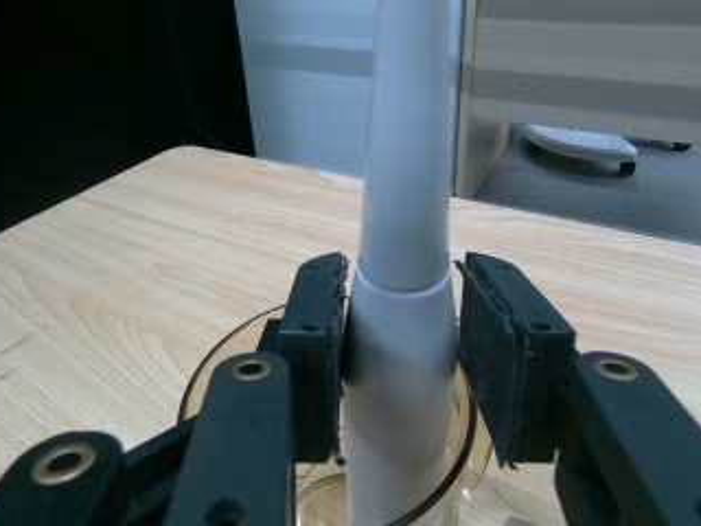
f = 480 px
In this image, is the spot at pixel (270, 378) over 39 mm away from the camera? yes
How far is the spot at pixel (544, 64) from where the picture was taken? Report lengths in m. 1.138 m
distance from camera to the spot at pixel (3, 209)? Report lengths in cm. 117.4 cm
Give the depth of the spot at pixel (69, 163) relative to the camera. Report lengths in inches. 50.5 in
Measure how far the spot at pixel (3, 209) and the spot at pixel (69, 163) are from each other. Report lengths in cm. 19.8 cm
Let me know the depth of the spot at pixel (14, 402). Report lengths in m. 0.261 m
